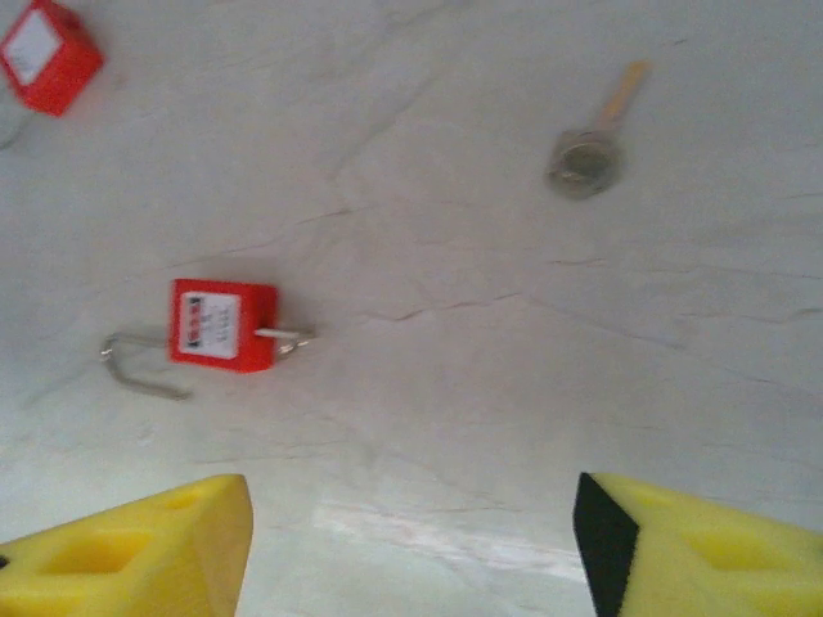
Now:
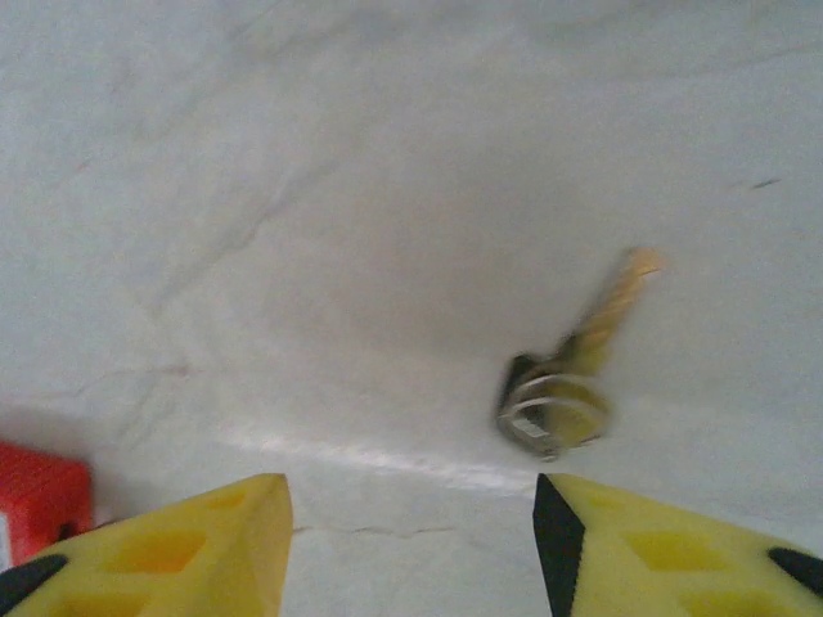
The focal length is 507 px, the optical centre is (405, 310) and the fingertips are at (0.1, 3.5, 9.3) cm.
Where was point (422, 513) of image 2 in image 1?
[498, 284]
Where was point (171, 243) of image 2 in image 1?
[345, 135]
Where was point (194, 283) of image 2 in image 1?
[356, 156]
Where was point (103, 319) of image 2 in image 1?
[298, 189]
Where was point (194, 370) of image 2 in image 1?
[352, 211]
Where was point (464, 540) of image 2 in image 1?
[527, 301]
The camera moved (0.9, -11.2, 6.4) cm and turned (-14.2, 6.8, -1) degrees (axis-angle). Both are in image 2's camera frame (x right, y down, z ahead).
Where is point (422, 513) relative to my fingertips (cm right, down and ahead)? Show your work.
Match in image 1: (498, 284)
Lens distortion: small
With the camera's turn undone = (498, 284) rotated by (14.2, -6.8, 1) degrees = (441, 156)
Disparity in y = 156 - 513 = -357 px
Pixels from centre = 156 - 310 = -154 px
Depth = (focal length × move down - pixels from centre × move ahead) / disparity = (507 × (-11.2) - (-154) × 6.4) / (-357) = (-5678.4 - (-985.6)) / (-357) = -4692.8 / (-357) = 13.1 cm
Right of the camera = (x - centre x) × depth / focal length = (422 - 405) × 13.1 / 507 = 0.4 cm
Down from the camera = (y - centre y) × depth / focal length = (513 - 310) × 13.1 / 507 = 5.2 cm
From the fingertips = (right, down, depth) - fingertips = (0.4, 5.2, 13.1) - (0.1, 3.5, 9.3) = (0.3, 1.7, 3.8) cm
Between the fingers? no
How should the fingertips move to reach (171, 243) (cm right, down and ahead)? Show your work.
Match in image 1: (345, 135)
Lens distortion: small
With the camera's turn undone = (345, 135) rotated by (14.2, -6.8, 1) degrees = (275, -31)
Disparity in y = -31 - 243 = -274 px
Pixels from centre = -31 - 310 = -341 px
Depth = (focal length × move down - pixels from centre × move ahead) / disparity = (507 × (-11.2) - (-341) × 6.4) / (-274) = (-5678.4 - (-2182.4)) / (-274) = -3496 / (-274) = 12.8 cm
Right of the camera = (x - centre x) × depth / focal length = (171 - 405) × 12.8 / 507 = -5.9 cm
Down from the camera = (y - centre y) × depth / focal length = (243 - 310) × 12.8 / 507 = -1.7 cm
From the fingertips = (right, down, depth) - fingertips = (-5.9, -1.7, 12.8) - (0.1, 3.5, 9.3) = (-6.0, -5.2, 3.5) cm
Between the fingers? no
